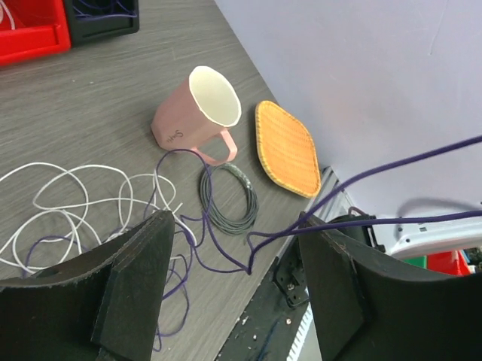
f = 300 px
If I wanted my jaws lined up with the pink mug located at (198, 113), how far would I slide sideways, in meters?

0.045 m to the left.

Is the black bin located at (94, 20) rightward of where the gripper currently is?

No.

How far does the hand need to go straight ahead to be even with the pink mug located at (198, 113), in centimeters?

19.7 cm.

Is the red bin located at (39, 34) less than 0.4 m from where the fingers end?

Yes.

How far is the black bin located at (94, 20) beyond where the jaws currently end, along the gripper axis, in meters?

0.300 m.

